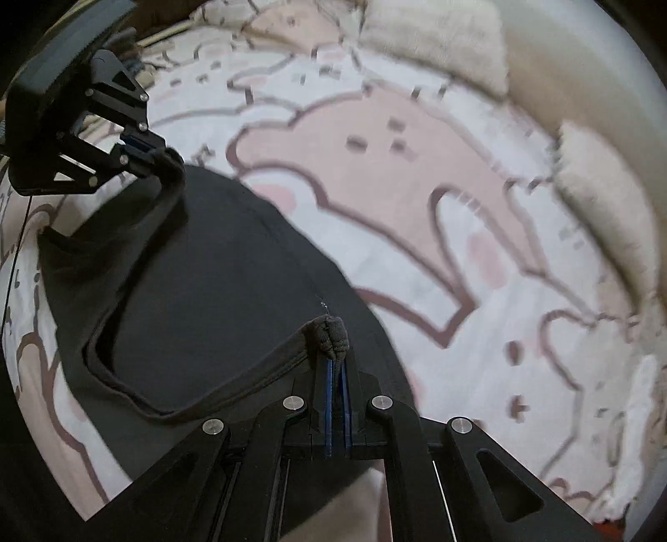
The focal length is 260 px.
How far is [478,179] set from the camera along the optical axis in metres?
0.274

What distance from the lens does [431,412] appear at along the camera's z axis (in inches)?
6.58

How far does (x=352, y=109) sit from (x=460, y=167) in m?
0.159

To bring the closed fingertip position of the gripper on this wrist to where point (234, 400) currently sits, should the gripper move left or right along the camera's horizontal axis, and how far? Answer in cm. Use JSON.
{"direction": "left", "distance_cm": 6.1}

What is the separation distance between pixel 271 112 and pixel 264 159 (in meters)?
0.098

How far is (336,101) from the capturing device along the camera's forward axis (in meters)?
0.289

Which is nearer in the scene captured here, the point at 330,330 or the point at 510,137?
the point at 330,330

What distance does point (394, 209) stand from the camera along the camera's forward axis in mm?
229

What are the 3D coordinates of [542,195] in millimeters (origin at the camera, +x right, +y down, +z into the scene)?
(335, -147, 296)

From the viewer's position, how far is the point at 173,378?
13.5 cm

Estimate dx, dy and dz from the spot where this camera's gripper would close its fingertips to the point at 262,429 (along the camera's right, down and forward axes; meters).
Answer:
(-0.023, 0.006, -0.064)

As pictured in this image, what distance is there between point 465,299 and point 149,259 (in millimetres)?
263

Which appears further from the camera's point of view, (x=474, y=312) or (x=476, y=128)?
(x=476, y=128)

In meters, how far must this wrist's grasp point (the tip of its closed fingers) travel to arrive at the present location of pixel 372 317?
0.054

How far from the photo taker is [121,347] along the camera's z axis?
0.133 m

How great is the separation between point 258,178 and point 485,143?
34.6 cm

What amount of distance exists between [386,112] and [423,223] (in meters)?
0.191

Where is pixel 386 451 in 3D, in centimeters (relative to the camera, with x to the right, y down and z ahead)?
(1.5, 4.9, 6.4)

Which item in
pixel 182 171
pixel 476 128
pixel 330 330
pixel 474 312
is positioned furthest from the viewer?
pixel 476 128

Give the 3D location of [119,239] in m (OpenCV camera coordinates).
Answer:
(-0.180, -0.039, 0.155)

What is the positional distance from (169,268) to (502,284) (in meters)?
0.297

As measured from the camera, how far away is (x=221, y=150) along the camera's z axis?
22.8 cm

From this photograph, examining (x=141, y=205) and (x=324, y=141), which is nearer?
(x=141, y=205)

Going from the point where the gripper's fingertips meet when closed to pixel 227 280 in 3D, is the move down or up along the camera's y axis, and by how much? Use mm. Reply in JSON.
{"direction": "up", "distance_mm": 40}

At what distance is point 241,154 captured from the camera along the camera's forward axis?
229mm

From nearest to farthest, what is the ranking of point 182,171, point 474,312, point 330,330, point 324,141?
point 330,330 < point 182,171 < point 474,312 < point 324,141

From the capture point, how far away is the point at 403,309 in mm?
194
